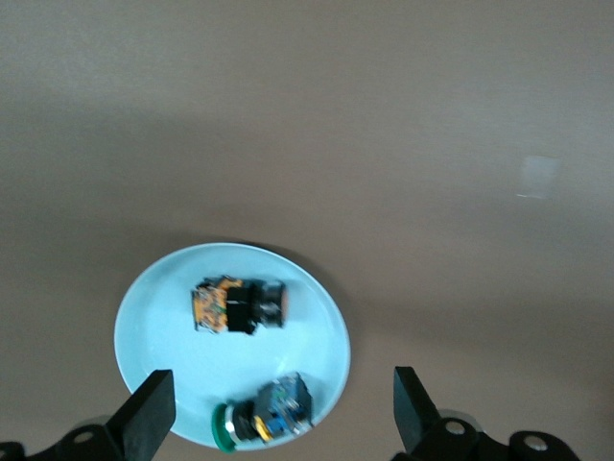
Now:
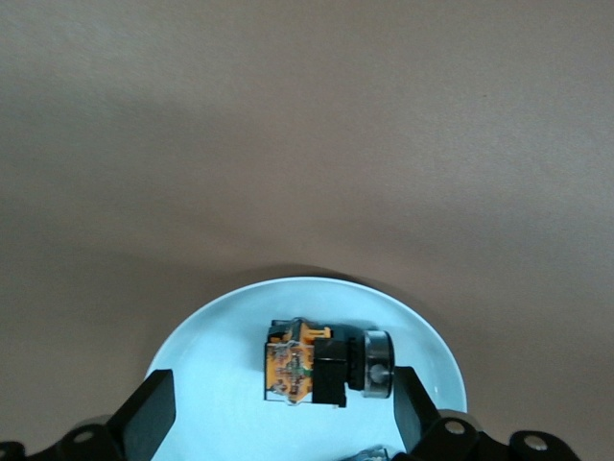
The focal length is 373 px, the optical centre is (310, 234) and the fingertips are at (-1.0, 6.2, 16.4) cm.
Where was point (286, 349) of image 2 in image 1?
[207, 294]
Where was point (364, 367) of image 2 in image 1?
[261, 305]
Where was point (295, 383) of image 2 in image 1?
[215, 318]
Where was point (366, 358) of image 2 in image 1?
[263, 299]
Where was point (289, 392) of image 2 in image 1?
[212, 324]
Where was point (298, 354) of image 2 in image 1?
[216, 298]
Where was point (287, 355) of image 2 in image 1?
[208, 298]
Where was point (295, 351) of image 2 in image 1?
[213, 296]
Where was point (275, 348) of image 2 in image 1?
[199, 292]
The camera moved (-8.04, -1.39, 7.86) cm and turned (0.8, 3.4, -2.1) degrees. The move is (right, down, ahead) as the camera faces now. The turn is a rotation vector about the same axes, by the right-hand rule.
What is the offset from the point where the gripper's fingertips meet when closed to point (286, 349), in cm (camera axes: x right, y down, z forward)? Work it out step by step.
Same point in image 1: (207, 294)
Lens distortion: small
Corrected for the turn = (207, 294) rotated by (-0.8, -3.4, 2.1) degrees = (180, 296)
Parallax in x = 180 − 286 = -106 px
Pixels from centre = 180 − 310 = -130 px
Depth = (focal length × move right − pixels from centre × move ahead) ÷ parallax = (373 × (-8.04) − (-130) × 7.86) ÷ (-106) = (-2998.92 − (-1021.8)) ÷ (-106) = -1977.12 ÷ (-106) = 18.7 cm
Right of the camera = (x − centre x) × depth ÷ focal length = (286 − 310) × 18.7 ÷ 373 = -1.2 cm
Down from the camera = (y − centre y) × depth ÷ focal length = (349 − 234) × 18.7 ÷ 373 = 5.8 cm
Offset = (right, down, depth) − fingertips = (-1.2, 5.8, 18.7) − (-1.0, 6.2, 16.4) = (-0.2, -0.4, 2.3) cm
Between the fingers? no
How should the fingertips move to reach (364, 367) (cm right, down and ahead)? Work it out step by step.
Same point in image 1: (261, 305)
Lens distortion: small
Corrected for the turn = (261, 305) rotated by (-0.8, -3.4, 2.1) degrees = (235, 309)
Parallax in x = 235 − 364 = -129 px
Pixels from centre = 235 − 310 = -75 px
Depth = (focal length × move right − pixels from centre × move ahead) ÷ parallax = (373 × (-8.04) − (-75) × 7.86) ÷ (-129) = (-2998.92 − (-589.5)) ÷ (-129) = -2409.42 ÷ (-129) = 18.7 cm
Right of the camera = (x − centre x) × depth ÷ focal length = (364 − 310) × 18.7 ÷ 373 = 2.7 cm
Down from the camera = (y − centre y) × depth ÷ focal length = (367 − 234) × 18.7 ÷ 373 = 6.7 cm
Offset = (right, down, depth) − fingertips = (2.7, 6.7, 18.7) − (-1.0, 6.2, 16.4) = (3.7, 0.5, 2.3) cm
Between the fingers? no
